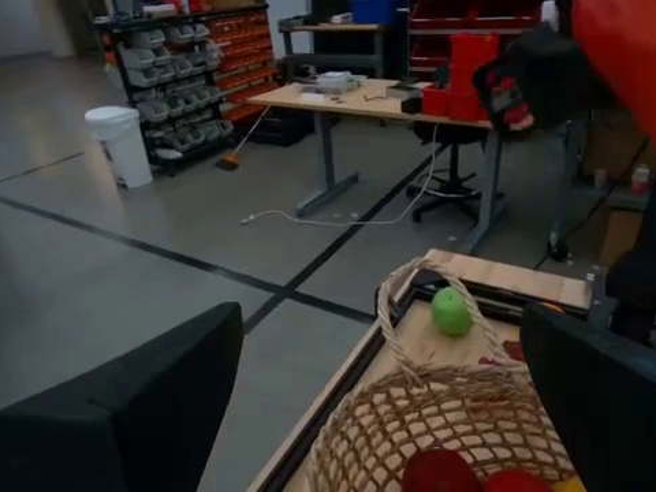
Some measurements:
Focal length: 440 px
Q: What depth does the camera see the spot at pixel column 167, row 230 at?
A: 3.16 metres
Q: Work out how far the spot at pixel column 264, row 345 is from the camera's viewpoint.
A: 2.06 metres
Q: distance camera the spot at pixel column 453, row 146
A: 3.14 metres
